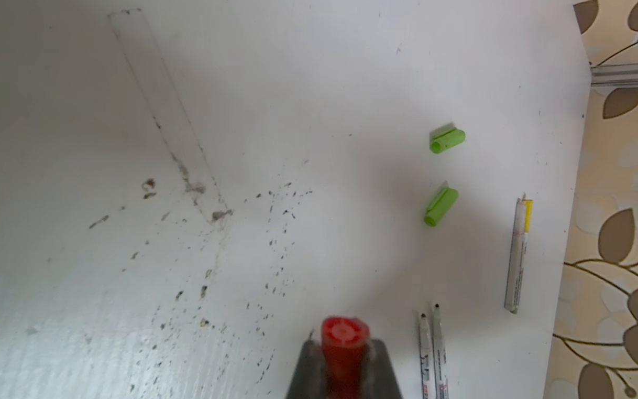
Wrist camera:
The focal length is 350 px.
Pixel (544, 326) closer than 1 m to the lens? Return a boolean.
True
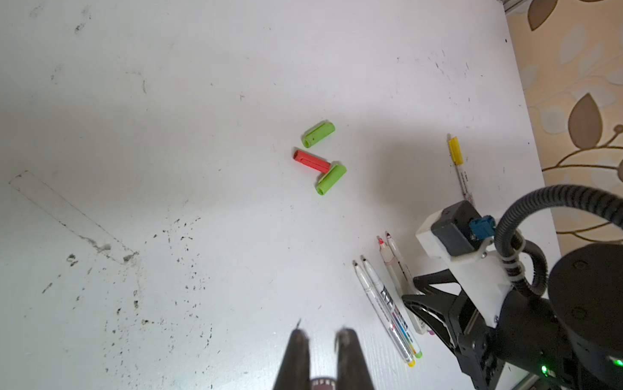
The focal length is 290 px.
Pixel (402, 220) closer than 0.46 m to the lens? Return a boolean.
True
